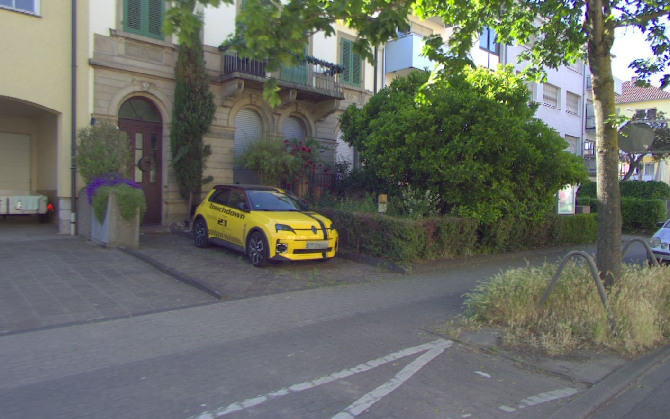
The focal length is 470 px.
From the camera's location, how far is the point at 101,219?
9874 millimetres

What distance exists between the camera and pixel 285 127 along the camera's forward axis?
51.1 feet

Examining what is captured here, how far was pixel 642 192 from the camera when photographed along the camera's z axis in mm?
23881

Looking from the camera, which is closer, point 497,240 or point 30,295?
point 30,295

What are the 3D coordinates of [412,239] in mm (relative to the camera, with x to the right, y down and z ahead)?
(1515, 572, 9318)

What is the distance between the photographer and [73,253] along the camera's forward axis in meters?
9.02

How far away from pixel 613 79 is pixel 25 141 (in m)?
17.0

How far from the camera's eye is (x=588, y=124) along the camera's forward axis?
33706 mm

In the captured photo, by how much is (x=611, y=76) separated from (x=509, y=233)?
6.03m

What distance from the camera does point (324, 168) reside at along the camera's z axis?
45.7 feet

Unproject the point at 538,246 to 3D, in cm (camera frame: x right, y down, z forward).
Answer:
(548, 97, 1296)

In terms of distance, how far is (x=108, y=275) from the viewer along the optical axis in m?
7.54

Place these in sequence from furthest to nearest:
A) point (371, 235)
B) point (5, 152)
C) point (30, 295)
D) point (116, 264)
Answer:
point (5, 152)
point (371, 235)
point (116, 264)
point (30, 295)

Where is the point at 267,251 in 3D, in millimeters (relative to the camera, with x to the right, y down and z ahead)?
(-1265, 764, 8765)

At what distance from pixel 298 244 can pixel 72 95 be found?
7.06 m

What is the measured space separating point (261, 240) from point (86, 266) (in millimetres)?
3064

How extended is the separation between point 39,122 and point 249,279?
11897mm

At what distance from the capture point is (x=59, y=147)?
1137 cm

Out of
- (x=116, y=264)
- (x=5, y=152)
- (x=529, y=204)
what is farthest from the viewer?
(x=5, y=152)

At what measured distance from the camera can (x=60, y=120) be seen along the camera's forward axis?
37.1ft

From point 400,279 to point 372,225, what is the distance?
5.66 feet

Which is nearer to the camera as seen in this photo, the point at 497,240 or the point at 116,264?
the point at 116,264

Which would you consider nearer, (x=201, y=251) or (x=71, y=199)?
(x=201, y=251)
